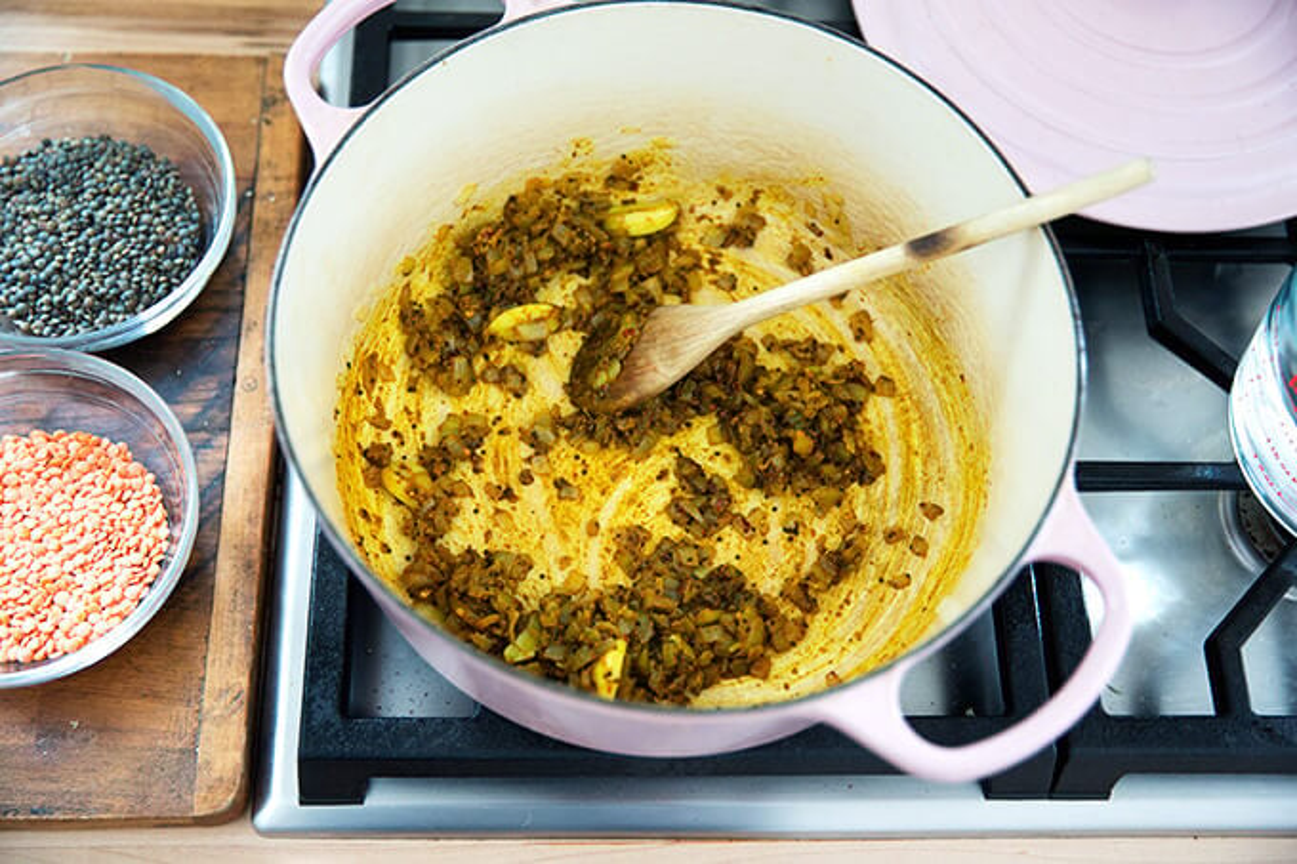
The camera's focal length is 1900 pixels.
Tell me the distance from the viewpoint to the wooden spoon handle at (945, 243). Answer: 57.1 cm.
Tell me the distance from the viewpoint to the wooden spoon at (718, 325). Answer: 62.7 cm.
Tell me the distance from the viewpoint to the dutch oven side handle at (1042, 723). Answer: 51.2 cm.
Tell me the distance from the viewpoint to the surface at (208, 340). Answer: 65.4 cm.
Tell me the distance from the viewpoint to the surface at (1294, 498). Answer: 59.2 cm.
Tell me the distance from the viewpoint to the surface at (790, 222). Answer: 69.5 cm.
